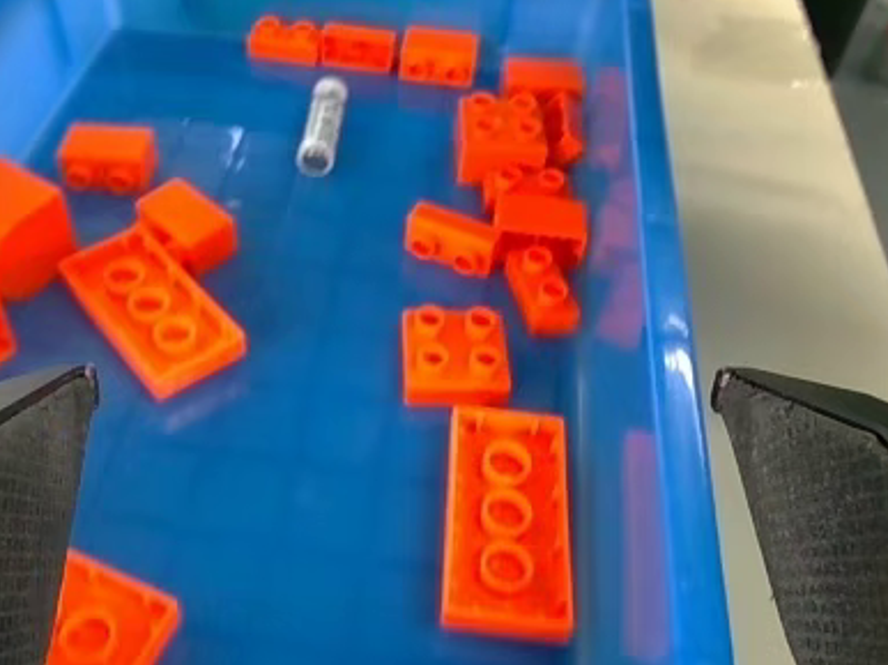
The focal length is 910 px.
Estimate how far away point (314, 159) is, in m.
0.32
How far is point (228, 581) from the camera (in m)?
0.21
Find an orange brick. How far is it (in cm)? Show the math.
Location: (504, 560)
Endpoints: (447, 523), (567, 523)
Apparent span = 567 - 447 = 120 px
Real span: about 2.9 cm
Depth = focal length * real span / apparent span = 910 * 2.9 / 120 = 22.0 cm
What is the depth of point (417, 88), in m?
0.35
